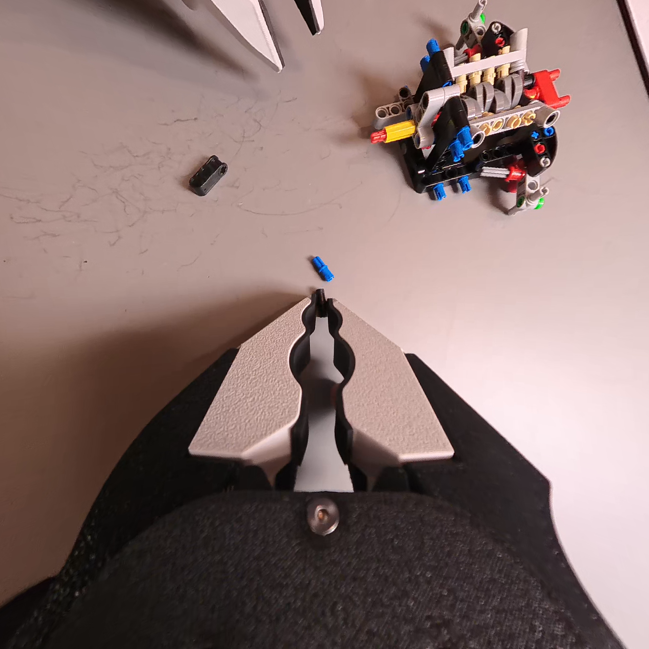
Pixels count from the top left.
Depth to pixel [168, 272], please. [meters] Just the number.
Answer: 0.152
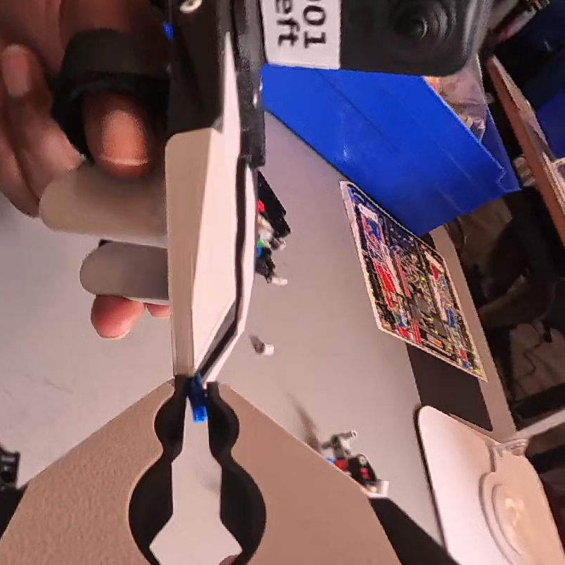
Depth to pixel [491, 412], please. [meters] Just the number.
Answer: 0.595
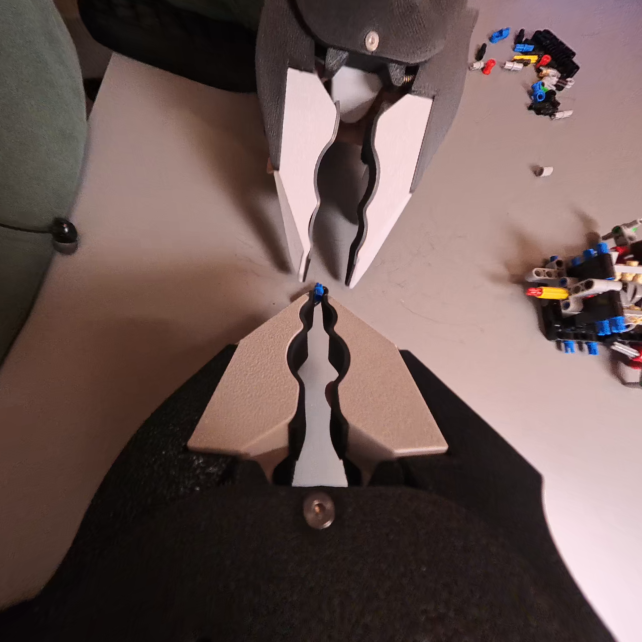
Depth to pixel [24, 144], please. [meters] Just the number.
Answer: 0.154
